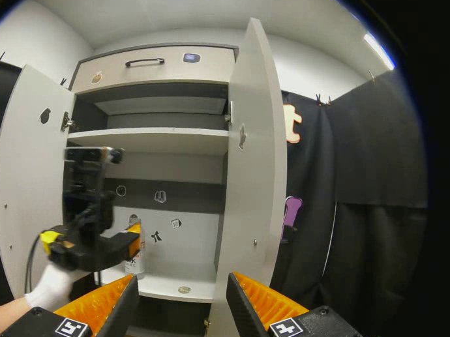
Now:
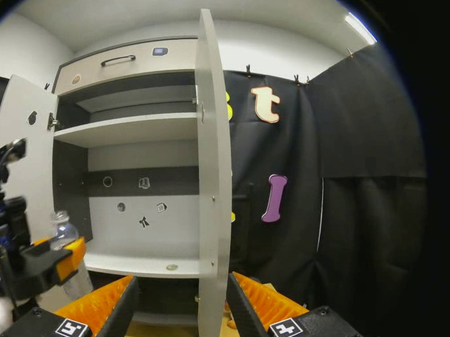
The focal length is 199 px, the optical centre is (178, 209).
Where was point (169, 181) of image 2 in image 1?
[186, 197]
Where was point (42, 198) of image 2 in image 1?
[50, 200]
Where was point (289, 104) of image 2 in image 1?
[310, 124]
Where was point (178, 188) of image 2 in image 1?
[195, 205]
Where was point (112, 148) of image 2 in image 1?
[129, 157]
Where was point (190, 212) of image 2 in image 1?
[207, 232]
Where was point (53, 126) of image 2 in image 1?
[67, 127]
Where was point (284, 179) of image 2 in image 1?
[299, 202]
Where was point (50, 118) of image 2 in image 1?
[65, 118]
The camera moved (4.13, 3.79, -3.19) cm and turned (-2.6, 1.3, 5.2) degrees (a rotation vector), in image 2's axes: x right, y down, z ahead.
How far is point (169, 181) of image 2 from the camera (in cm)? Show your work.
Match in image 1: (186, 197)
Lens distortion: too large to triangulate
Estimated depth: about 72.8 cm
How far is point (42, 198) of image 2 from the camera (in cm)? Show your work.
Match in image 1: (50, 200)
Lens distortion: too large to triangulate
Estimated depth: about 46.9 cm
